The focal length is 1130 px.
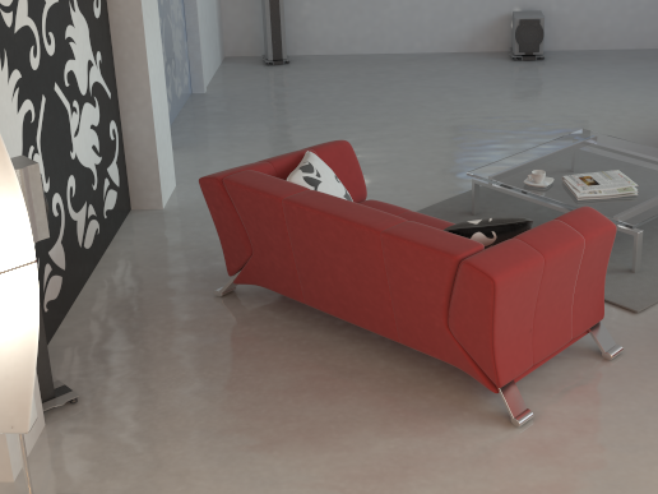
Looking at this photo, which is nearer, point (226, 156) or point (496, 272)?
point (496, 272)

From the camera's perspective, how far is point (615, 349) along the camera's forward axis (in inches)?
202

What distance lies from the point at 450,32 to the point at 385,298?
18.8ft

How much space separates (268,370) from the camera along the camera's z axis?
203 inches

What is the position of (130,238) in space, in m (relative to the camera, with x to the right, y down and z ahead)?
(-1.15, -0.05, 6.62)

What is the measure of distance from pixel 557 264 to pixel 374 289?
80 centimetres

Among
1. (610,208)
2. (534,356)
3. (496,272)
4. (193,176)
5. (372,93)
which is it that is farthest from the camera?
(372,93)

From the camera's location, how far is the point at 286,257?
209 inches

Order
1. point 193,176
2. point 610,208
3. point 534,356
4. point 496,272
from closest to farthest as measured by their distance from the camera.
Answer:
point 496,272 < point 534,356 < point 610,208 < point 193,176

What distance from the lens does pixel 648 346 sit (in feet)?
17.1

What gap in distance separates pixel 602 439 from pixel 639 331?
958 millimetres

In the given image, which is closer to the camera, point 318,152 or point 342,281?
point 342,281

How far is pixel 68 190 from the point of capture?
579 cm

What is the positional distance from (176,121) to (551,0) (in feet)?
11.9

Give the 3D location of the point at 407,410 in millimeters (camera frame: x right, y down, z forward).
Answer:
(333, 691, 4810)

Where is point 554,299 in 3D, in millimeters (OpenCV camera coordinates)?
(958, 222, 4795)

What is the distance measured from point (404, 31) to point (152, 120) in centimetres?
400

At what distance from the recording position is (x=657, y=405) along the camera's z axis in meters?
4.76

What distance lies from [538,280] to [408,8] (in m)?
5.93

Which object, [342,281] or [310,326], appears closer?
[342,281]

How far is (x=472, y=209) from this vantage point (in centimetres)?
669

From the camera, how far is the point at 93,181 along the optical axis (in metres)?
6.24

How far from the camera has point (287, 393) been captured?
4.98 m
